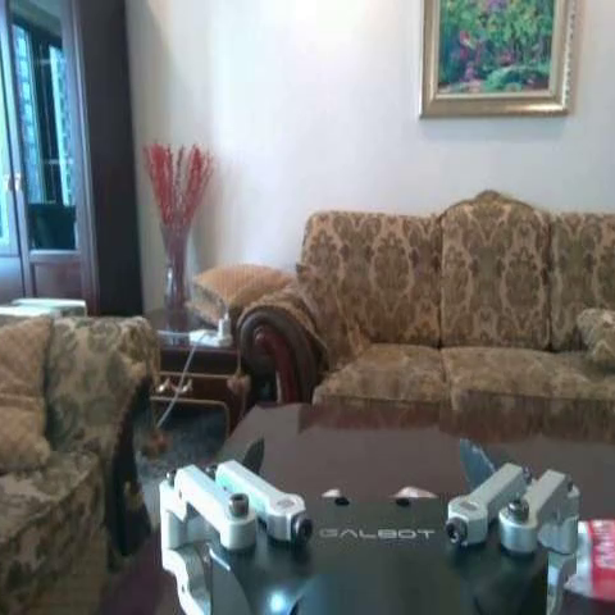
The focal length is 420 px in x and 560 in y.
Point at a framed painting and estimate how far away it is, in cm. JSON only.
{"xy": [497, 58], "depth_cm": 222.3}
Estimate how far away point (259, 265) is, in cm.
229.7
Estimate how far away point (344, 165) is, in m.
2.40
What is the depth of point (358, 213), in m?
2.19
